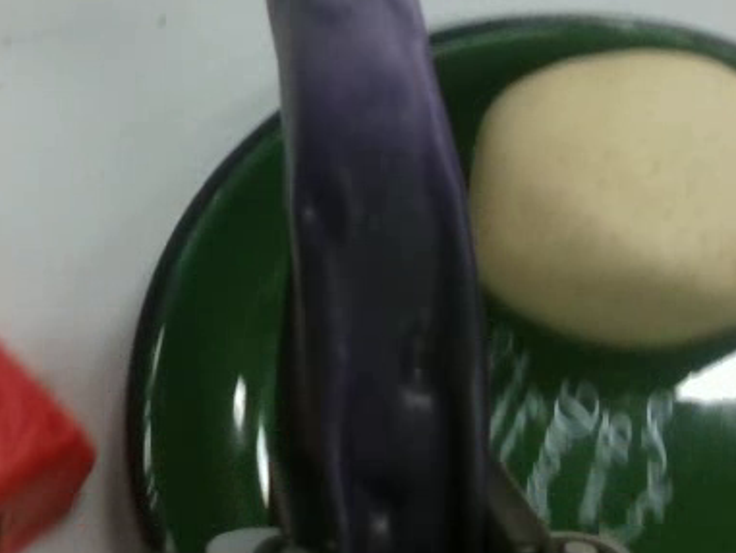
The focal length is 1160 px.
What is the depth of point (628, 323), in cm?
27.8
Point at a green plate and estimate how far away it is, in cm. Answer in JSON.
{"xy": [675, 453], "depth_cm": 29.8}
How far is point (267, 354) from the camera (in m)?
0.31
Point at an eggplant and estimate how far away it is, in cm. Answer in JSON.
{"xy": [387, 325], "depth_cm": 15.4}
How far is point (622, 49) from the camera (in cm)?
31.2
